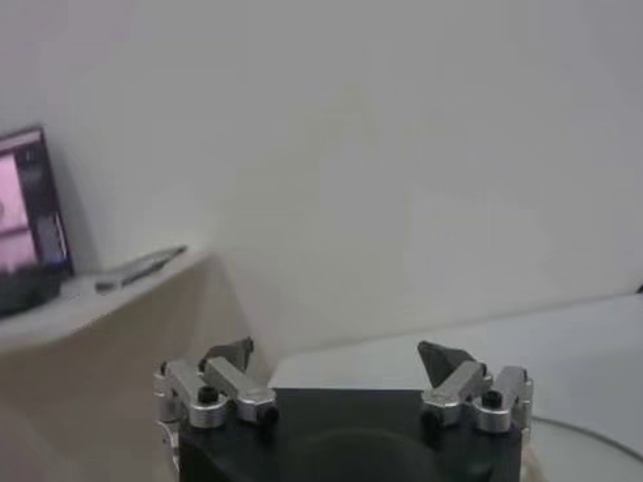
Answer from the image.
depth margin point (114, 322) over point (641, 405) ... 36.6 cm
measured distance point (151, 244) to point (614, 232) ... 71.9 cm
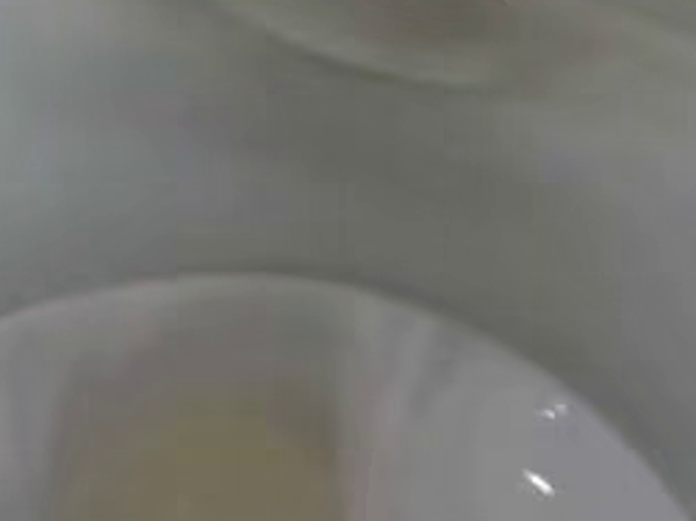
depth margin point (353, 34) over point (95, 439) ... 5.6 cm
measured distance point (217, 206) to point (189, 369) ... 5.0 cm
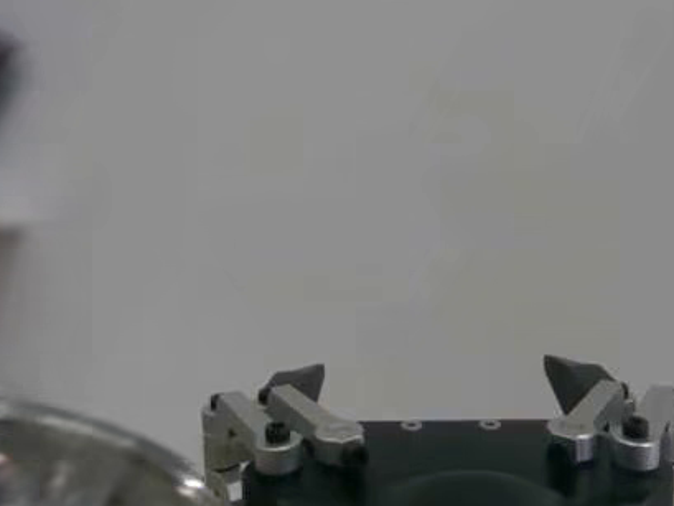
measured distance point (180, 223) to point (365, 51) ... 34.8 cm
